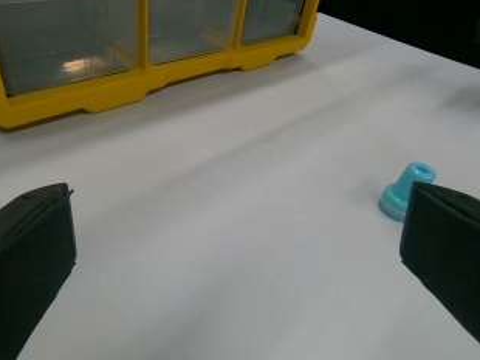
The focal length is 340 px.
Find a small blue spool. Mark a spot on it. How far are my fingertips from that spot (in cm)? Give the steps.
Where the fingertips would meet: pixel (231, 193), depth ≈ 11.2 cm
Small blue spool: pixel (418, 171), depth ≈ 21.2 cm
Ahead = object depth - fingertip depth = 21.2 - 11.2 = 10.0 cm
Right of the fingertips ≈ 12.9 cm
Down from the fingertips ≈ -0.8 cm
Total distance = √(ahead² + right² + down²) = √(10.0² + 12.9² + (-0.8)²) = 16.3 cm
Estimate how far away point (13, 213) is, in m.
0.070
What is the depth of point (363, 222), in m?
0.222
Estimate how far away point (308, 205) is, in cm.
22.8
